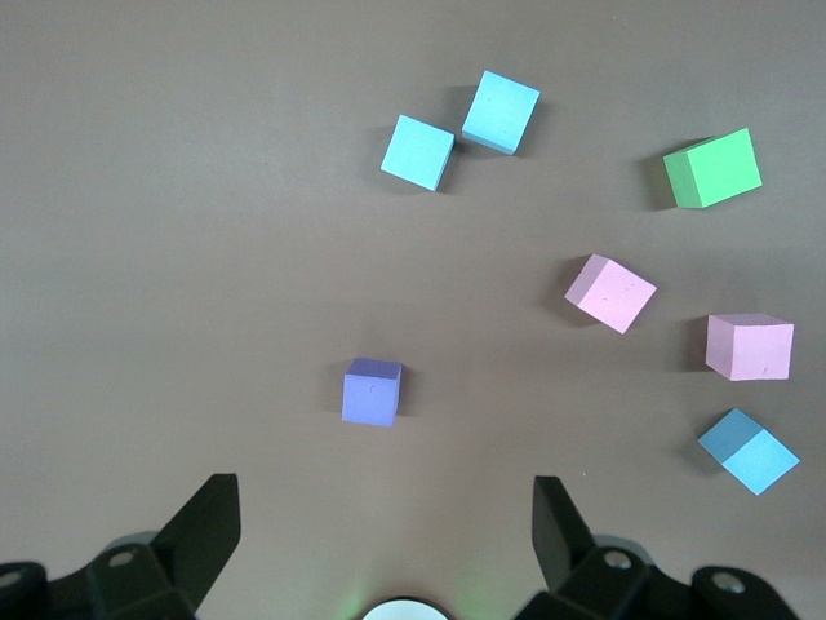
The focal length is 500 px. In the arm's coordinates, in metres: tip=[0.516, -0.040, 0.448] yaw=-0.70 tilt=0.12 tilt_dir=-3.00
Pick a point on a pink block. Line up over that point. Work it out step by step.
Pink block: at (607, 291)
Spot straight below the gripper: (438, 301)
Gap right in the picture ≈ 0.183 m
Gap up in the picture ≈ 0.019 m
Picture right, in the arm's axes = (cos(yaw), sin(yaw)) = (cos(-0.70), sin(-0.70)) = (0.765, -0.644)
Picture up, in the arm's axes = (-sin(yaw), cos(yaw)) = (0.644, 0.765)
Move = gap right × picture right + gap up × picture up = 0.183 × (0.765, -0.644) + 0.019 × (0.644, 0.765) = (0.152, -0.103) m
New position = tip + move = (0.516, -0.040) + (0.152, -0.103) = (0.668, -0.143) m
Distance to move = √(0.152² + (-0.103)²) = 0.184 m
Already lined up (within 0.02 m)? 0.184 ≥ 0.02, so no
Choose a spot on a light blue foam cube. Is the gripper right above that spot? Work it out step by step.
Light blue foam cube: at (420, 147)
Spot straight below the gripper: (438, 301)
Gap right in the picture ≈ -0.014 m
Gap up in the picture ≈ 0.170 m
Picture right, in the arm's axes = (cos(yaw), sin(yaw)) = (cos(-0.70), sin(-0.70)) = (0.765, -0.644)
Picture up, in the arm's axes = (-sin(yaw), cos(yaw)) = (0.644, 0.765)
Move = gap right × picture right + gap up × picture up = -0.014 × (0.765, -0.644) + 0.170 × (0.644, 0.765) = (0.099, 0.139) m
New position = tip + move = (0.516, -0.040) + (0.099, 0.139) = (0.615, 0.099) m
Distance to move = √(0.099² + 0.139²) = 0.171 m
Lined up (within 0.02 m)? 0.171 ≥ 0.02, so no
